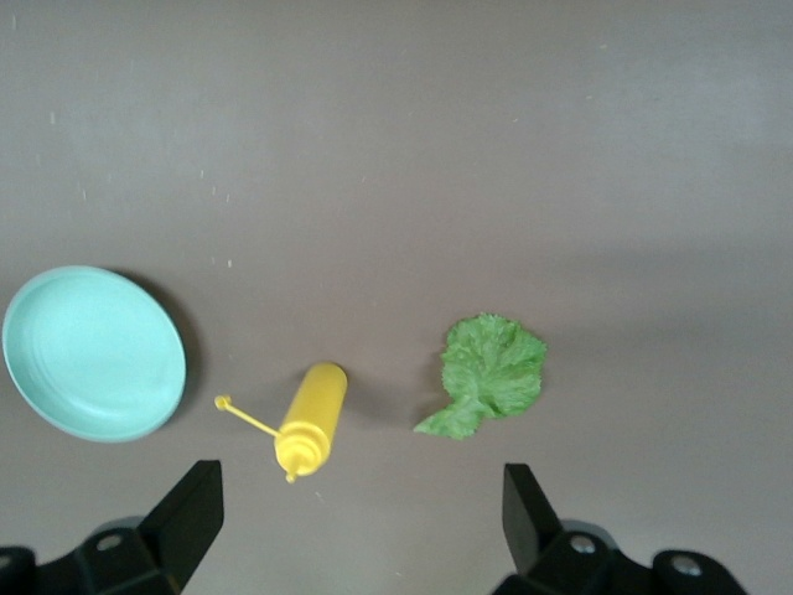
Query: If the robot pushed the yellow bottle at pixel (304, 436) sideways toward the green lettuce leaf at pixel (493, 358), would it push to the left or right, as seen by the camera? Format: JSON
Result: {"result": "right"}
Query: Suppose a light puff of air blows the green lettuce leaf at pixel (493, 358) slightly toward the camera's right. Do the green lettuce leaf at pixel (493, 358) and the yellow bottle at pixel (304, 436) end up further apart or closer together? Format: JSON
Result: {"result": "further apart"}
